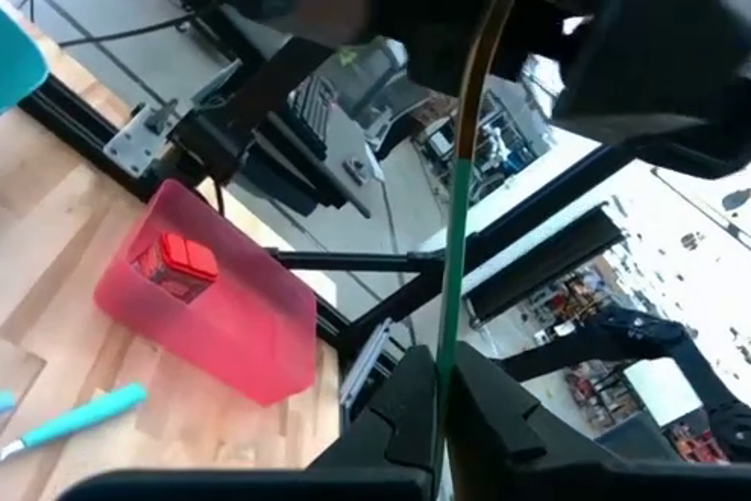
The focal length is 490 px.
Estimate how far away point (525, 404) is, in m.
0.076
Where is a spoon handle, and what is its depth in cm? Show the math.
Location: (117, 401)
Opposite edges: (22, 442), (145, 390)
Size in the image = √((145 - 22)² + (442 - 390)²) = 134 px
True size ≈ 10.5 cm
Depth = focal length · true size / size in the image = 490 · 10.5 / 134 = 38.4 cm
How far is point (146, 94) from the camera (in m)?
2.468
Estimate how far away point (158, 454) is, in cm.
43.9
